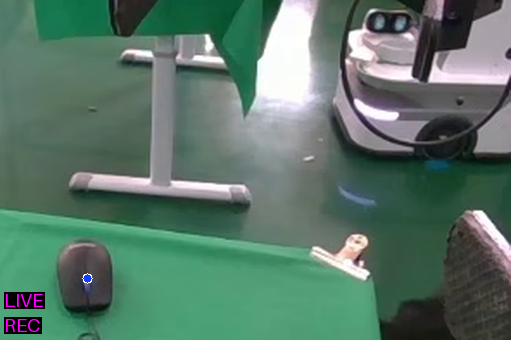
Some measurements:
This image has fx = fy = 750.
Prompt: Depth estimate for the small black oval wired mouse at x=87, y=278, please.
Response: Depth: 32in.

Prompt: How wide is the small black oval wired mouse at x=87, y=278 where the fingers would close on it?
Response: Just about 2in.

